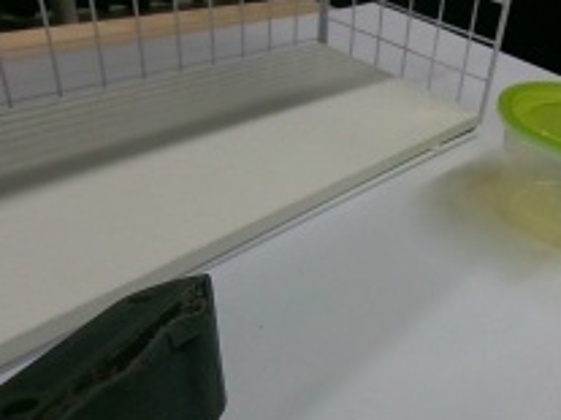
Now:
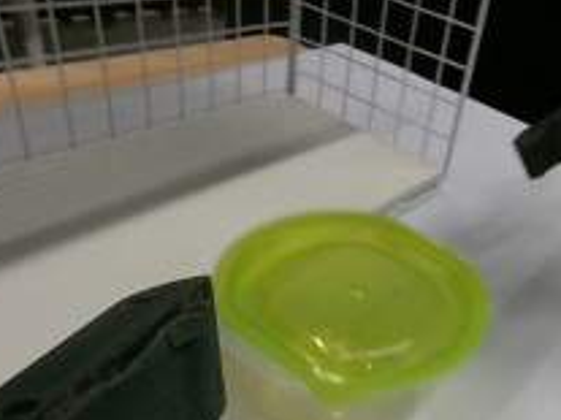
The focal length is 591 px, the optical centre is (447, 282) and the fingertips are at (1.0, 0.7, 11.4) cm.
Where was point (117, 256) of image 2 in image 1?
[148, 182]
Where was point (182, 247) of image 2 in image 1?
[214, 177]
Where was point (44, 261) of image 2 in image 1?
[75, 184]
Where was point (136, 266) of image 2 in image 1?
[166, 192]
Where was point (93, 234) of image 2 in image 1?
[124, 161]
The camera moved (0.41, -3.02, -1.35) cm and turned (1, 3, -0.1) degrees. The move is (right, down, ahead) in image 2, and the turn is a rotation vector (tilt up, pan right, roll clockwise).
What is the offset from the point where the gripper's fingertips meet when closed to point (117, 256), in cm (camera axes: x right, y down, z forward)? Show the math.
Match in image 1: (148, 182)
Lens distortion: small
Without the rotation = (148, 182) rotated by (-1, -3, 0.1) degrees = (109, 189)
Disparity in y = 189 - 256 = -67 px
Pixels from centre = 189 - 282 = -93 px
Depth = (focal length × move down - pixels from centre × move ahead) / disparity = (591 × (-3.02) - (-93) × (-1.35)) / (-67) = (-1784.82 - 125.55) / (-67) = -1910.37 / (-67) = 28.5 cm
Right of the camera ≈ -16.1 cm
Down from the camera ≈ -1.3 cm
From the fingertips = (right, down, depth) - fingertips = (-16.1, -1.3, 28.5) - (1.0, 0.7, 11.4) = (-17.1, -2.0, 17.1) cm
Between the fingers? no
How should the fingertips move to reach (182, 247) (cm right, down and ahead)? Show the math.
Match in image 1: (214, 177)
Lens distortion: small
Without the rotation = (214, 177) rotated by (-1, -3, 0.1) degrees = (178, 185)
Disparity in y = 185 - 247 = -62 px
Pixels from centre = 185 - 282 = -97 px
Depth = (focal length × move down - pixels from centre × move ahead) / disparity = (591 × (-3.02) - (-97) × (-1.35)) / (-62) = (-1784.82 - 130.95) / (-62) = -1915.77 / (-62) = 30.9 cm
Right of the camera = (x - centre x) × depth / focal length = (182 - 447) × 30.9 / 591 = -13.9 cm
Down from the camera = (y - centre y) × depth / focal length = (247 - 282) × 30.9 / 591 = -1.8 cm
From the fingertips = (right, down, depth) - fingertips = (-13.9, -1.8, 30.9) - (1.0, 0.7, 11.4) = (-14.9, -2.5, 19.5) cm
Between the fingers? no
